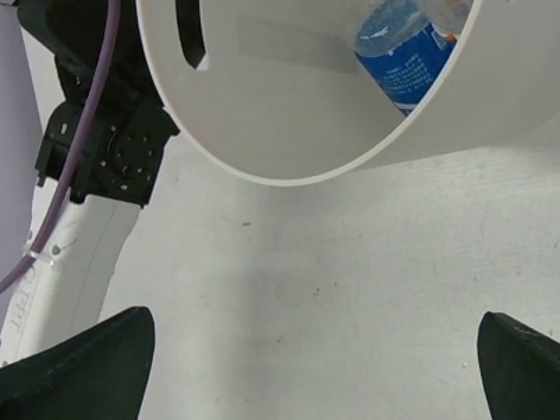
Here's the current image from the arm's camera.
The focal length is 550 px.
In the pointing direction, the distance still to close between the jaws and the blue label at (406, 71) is 22.9 cm.
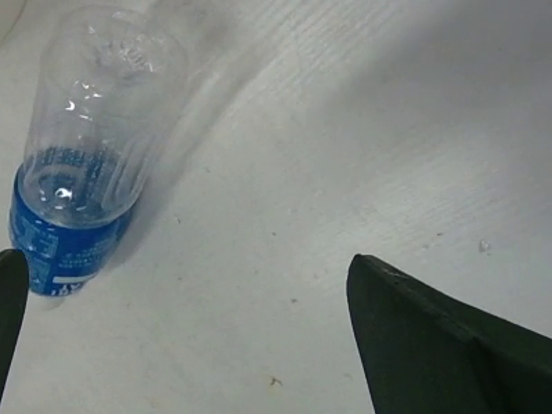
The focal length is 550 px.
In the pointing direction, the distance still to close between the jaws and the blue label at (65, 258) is 7.9 cm.
